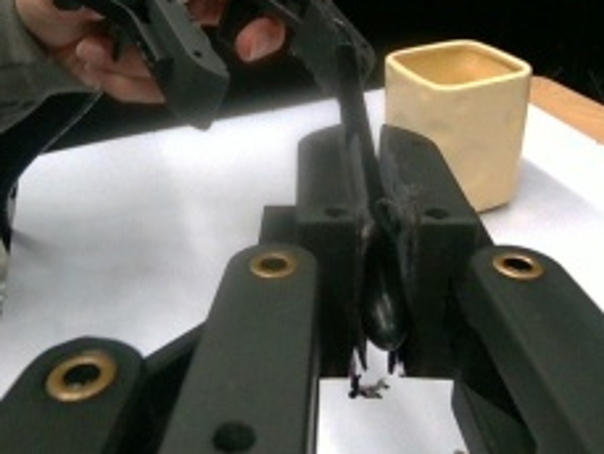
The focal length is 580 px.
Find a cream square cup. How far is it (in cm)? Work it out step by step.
Position in the image: (476, 130)
Edge pixels: (385, 115), (524, 130)
Apparent size = sqrt((524 - 385)**2 + (130 - 115)**2) = 140 px
Actual size ~ 9.7 cm
Distance = focal length * actual size / apparent size = 580 * 9.7 / 140 = 40.2 cm
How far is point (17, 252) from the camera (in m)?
0.42
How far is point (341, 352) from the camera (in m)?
0.08
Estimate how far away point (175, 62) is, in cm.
17.0
